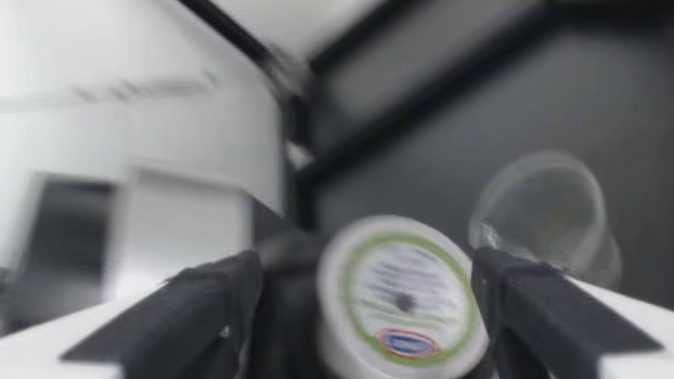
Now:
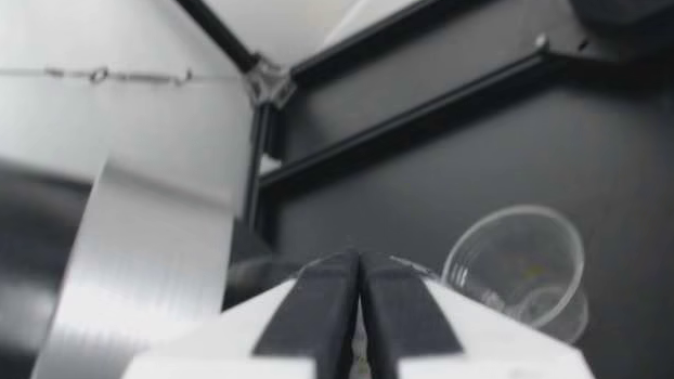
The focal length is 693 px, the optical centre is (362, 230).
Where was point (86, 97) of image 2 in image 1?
[114, 115]
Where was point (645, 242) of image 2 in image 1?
[666, 176]
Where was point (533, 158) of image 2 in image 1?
[549, 109]
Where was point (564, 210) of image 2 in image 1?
[584, 156]
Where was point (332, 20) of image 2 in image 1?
[339, 1]
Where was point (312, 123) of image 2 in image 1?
[333, 106]
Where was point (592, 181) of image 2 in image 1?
[608, 124]
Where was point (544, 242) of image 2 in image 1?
[565, 190]
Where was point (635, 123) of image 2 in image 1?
[645, 60]
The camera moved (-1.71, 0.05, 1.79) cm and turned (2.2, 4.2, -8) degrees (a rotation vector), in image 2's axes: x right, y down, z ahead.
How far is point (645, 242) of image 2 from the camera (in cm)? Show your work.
In image 1: (666, 176)
Lens distortion: small
With the camera's turn undone = (666, 176) rotated by (-2.2, -4.2, 8) degrees = (610, 242)
Disparity in x = 610 − 645 = -35 px
Pixels from centre = 610 − 362 = 248 px
Depth = (focal length × move right − pixels from centre × move ahead) ÷ disparity = (693 × (-1.71) − 248 × 1.79) ÷ (-35) = (-1185.03 − 443.92) ÷ (-35) = -1628.95 ÷ (-35) = 46.5 cm
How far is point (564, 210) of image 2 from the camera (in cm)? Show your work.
In image 1: (584, 156)
Lens distortion: small
With the camera's turn undone = (584, 156) rotated by (-2.2, -4.2, 8) degrees = (535, 211)
Disparity in x = 535 − 564 = -29 px
Pixels from centre = 535 − 362 = 173 px
Depth = (focal length × move right − pixels from centre × move ahead) ÷ disparity = (693 × (-1.71) − 173 × 1.79) ÷ (-29) = (-1185.03 − 309.67) ÷ (-29) = -1494.7 ÷ (-29) = 51.5 cm
